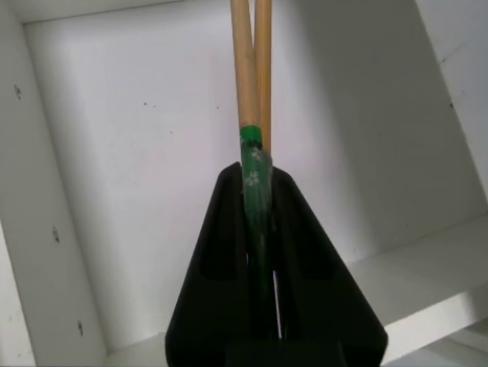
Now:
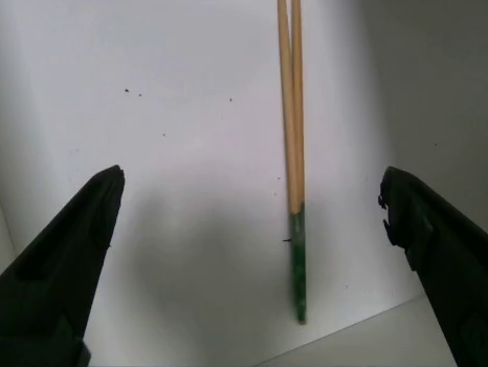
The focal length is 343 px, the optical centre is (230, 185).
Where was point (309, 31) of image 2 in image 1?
[273, 61]
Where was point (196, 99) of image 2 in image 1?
[195, 111]
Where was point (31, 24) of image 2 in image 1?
[85, 69]
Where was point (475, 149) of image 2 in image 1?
[414, 139]
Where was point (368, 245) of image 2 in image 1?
[331, 213]
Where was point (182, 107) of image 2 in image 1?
[185, 117]
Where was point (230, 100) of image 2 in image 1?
[219, 111]
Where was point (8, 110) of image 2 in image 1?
[70, 124]
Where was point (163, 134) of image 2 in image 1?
[173, 136]
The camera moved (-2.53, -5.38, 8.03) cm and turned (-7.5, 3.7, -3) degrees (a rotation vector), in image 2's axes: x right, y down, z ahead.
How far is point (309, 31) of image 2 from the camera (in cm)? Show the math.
In image 1: (273, 61)
Lens distortion: small
Without the rotation = (273, 61) rotated by (7.5, -3.7, 3) degrees = (260, 11)
Disparity in x = 260 - 309 = -49 px
Pixels from centre = 260 - 230 = 30 px
Depth = (focal length * move right - pixels from centre * move ahead) / disparity = (343 * (-2.53) - 30 * 8.03) / (-49) = (-867.79 - 240.9) / (-49) = -1108.69 / (-49) = 22.6 cm
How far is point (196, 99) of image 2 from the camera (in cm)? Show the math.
In image 1: (195, 111)
Lens distortion: small
Without the rotation = (195, 111) rotated by (7.5, -3.7, 3) degrees = (176, 59)
Disparity in y = 59 - 99 = -40 px
Pixels from centre = 59 - 185 = -126 px
Depth = (focal length * move down - pixels from centre * move ahead) / disparity = (343 * (-5.38) - (-126) * 8.03) / (-40) = (-1845.34 - (-1011.78)) / (-40) = -833.56 / (-40) = 20.8 cm
